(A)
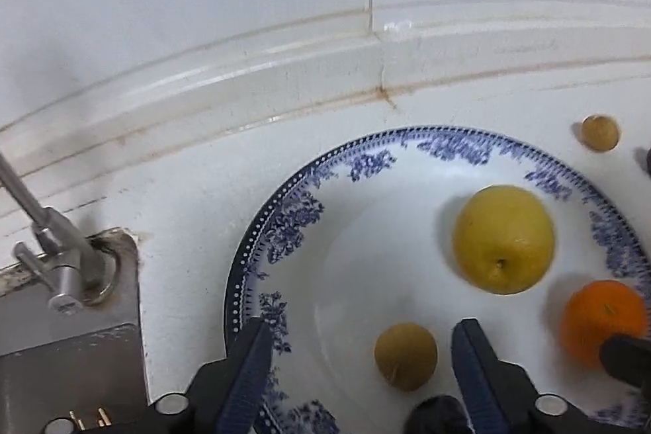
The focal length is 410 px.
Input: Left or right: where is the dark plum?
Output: Right.
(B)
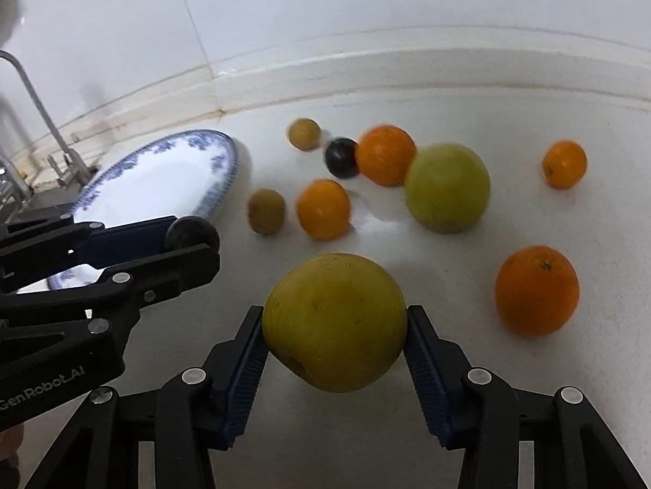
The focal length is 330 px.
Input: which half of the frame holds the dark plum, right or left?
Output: Left.
